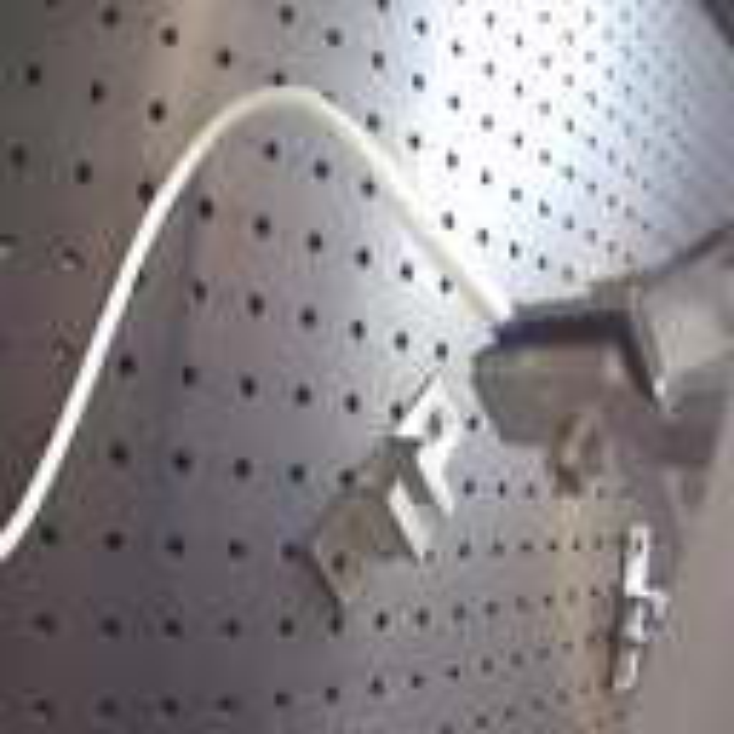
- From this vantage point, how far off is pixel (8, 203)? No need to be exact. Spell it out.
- Eighteen centimetres
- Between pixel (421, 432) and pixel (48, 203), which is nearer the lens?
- Pixel (48, 203)
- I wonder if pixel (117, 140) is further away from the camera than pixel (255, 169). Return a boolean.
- False
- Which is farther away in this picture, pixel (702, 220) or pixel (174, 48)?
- Pixel (702, 220)
